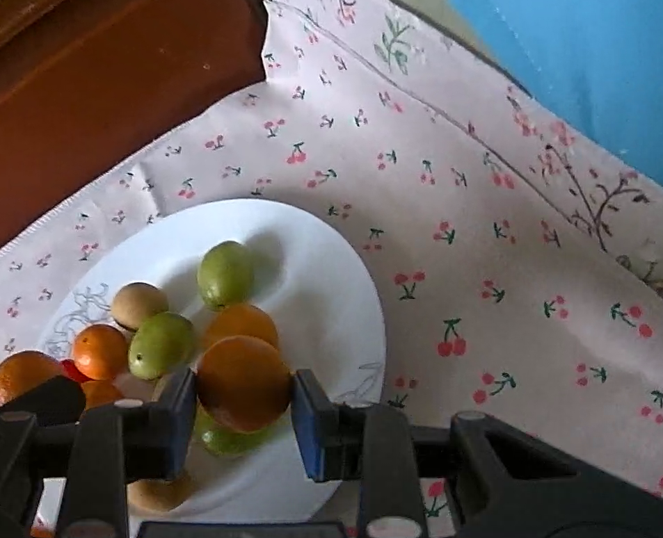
How far does point (x=71, y=126) lie from the point of view of this shot (cm)?
33 centimetres
Please compute the straight-line distance between point (x=659, y=464) and point (x=487, y=203). (Unit: cm)
13 centimetres
Tell me the distance between point (x=467, y=173) and point (x=606, y=68). (Unit: cm)
11 centimetres
